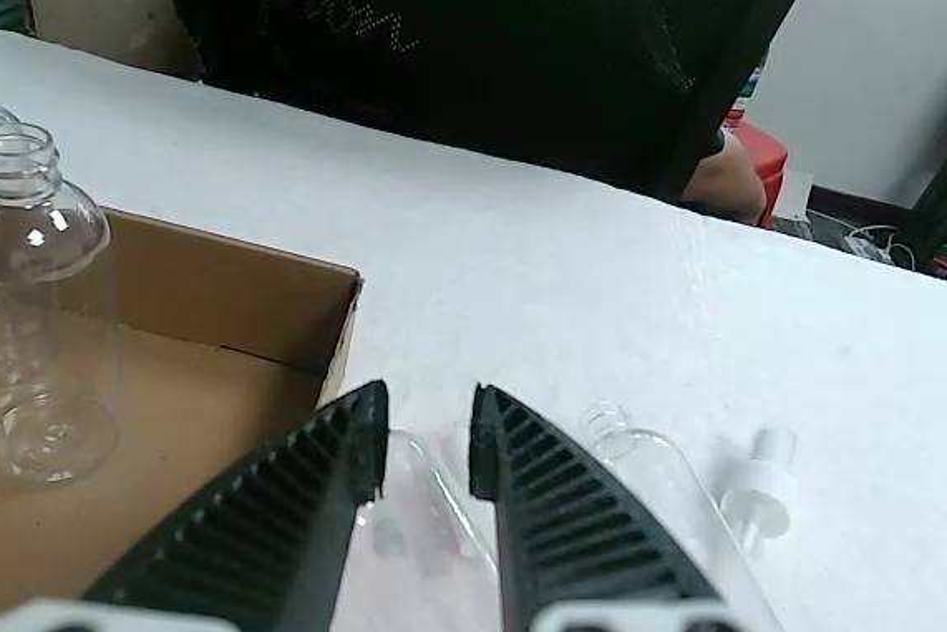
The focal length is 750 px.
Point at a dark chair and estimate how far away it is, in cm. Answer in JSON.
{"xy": [516, 24], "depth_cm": 54.1}
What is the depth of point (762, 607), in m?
0.256
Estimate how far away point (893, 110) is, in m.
2.262
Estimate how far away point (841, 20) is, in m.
2.137
